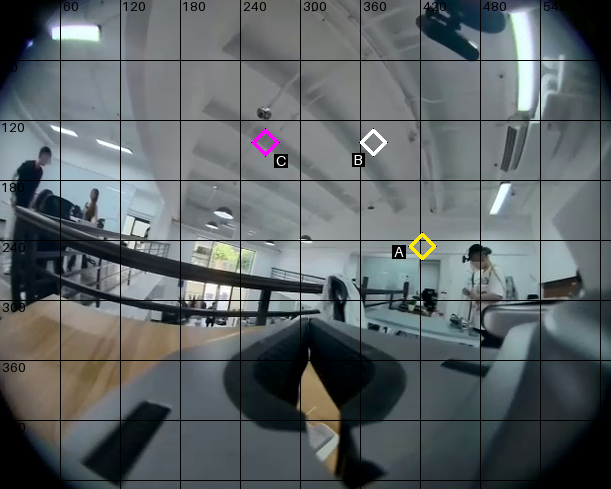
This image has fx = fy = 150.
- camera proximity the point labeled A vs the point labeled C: the point labeled C
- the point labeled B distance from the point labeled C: 7.1 feet
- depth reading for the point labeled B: 7.4 feet
